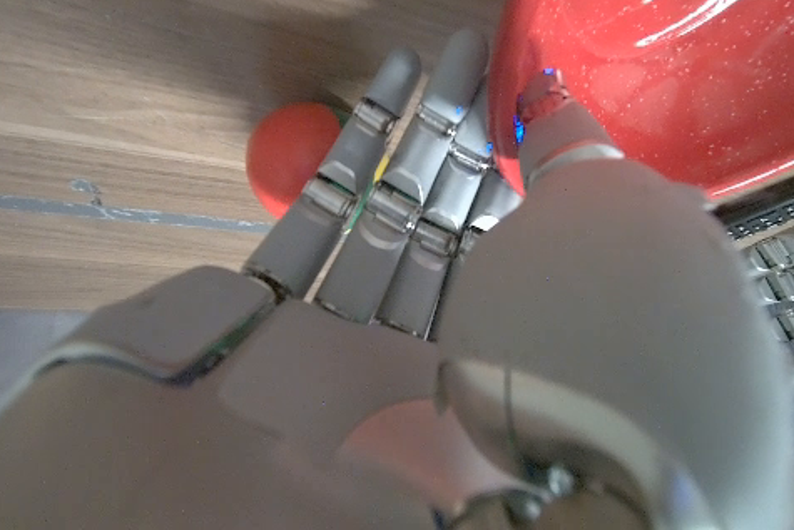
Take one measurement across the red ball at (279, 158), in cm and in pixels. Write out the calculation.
Actual size ≈ 4.5 cm
Edges: (254, 193), (319, 104)
Apparent size = √((319 - 254)² + (193 - 104)²) = 110 px
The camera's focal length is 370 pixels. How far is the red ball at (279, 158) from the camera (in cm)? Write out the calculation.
Distance from the camera = focal length · actual size / apparent size = 370 · 4.5 / 110 = 15.1 cm
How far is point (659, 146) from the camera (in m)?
0.15
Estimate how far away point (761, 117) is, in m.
0.14
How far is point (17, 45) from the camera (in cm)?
14.4
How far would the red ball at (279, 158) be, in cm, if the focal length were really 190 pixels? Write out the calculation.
Distance from the camera = focal length · actual size / apparent size = 190 · 4.5 / 110 = 7.8 cm
